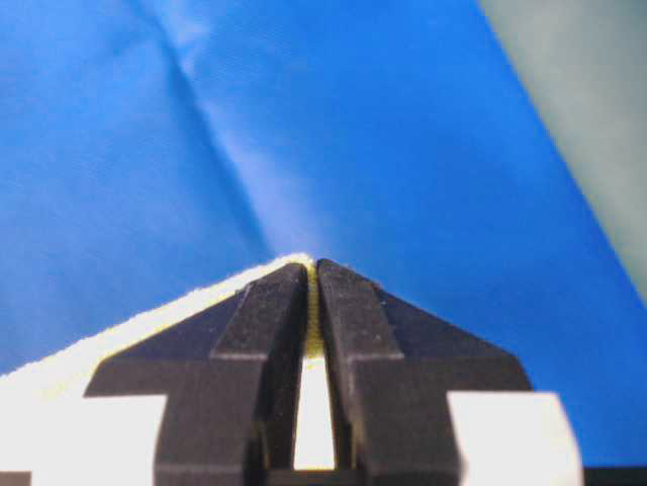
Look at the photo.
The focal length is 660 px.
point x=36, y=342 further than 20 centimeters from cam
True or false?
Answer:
True
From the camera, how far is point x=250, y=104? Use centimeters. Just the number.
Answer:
25.9
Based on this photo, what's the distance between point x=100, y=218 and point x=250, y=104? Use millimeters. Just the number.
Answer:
72
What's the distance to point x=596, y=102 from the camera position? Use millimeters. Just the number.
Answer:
253
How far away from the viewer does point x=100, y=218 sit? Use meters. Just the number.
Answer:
0.248
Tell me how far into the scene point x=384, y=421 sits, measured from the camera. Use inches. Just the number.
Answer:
2.9
